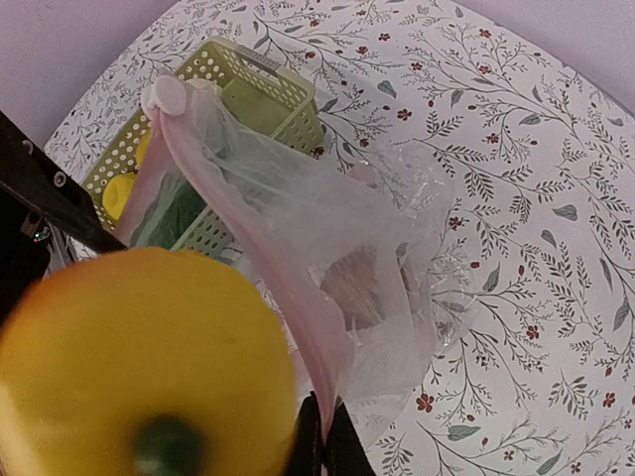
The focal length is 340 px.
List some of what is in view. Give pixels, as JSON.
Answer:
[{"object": "transparent crinkly zip-top bag", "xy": [397, 248]}]

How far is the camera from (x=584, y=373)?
0.25 meters

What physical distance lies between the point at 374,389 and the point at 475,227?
0.610 feet

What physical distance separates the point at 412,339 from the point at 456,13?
45.2 cm

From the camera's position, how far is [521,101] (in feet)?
1.11

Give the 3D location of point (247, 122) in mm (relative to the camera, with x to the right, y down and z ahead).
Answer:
(-94, -149, 421)

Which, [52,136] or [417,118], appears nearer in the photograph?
[417,118]

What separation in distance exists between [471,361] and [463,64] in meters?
0.35

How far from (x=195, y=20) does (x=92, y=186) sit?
392 millimetres

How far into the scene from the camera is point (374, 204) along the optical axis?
31.4 cm

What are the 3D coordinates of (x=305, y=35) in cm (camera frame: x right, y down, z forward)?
(-2.1, -30.2, 44.8)

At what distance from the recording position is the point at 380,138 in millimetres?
371

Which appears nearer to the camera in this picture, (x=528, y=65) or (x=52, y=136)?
(x=528, y=65)

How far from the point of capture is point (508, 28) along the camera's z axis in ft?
1.24

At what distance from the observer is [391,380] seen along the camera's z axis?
271 mm

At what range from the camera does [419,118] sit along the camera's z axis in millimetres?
365

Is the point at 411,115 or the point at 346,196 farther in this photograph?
the point at 411,115

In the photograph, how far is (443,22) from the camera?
0.40 meters
